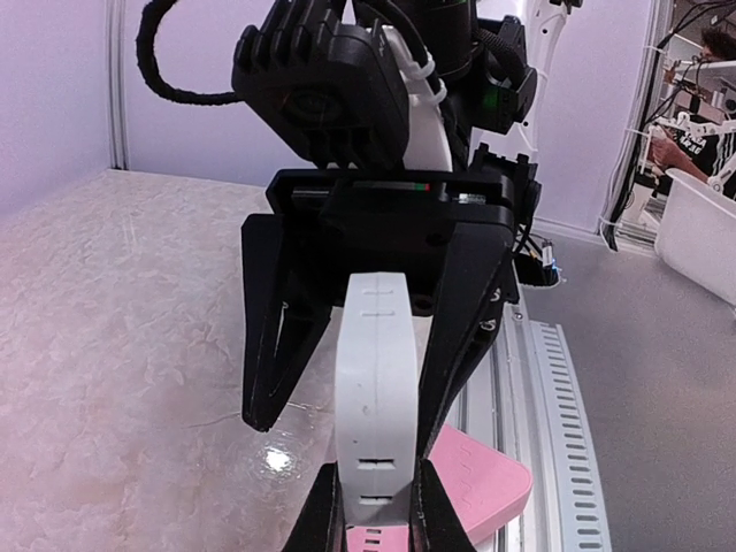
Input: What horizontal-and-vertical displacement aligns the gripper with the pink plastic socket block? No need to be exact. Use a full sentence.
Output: The lateral and vertical move bringing the gripper in line with the pink plastic socket block is 6cm right and 10cm down.
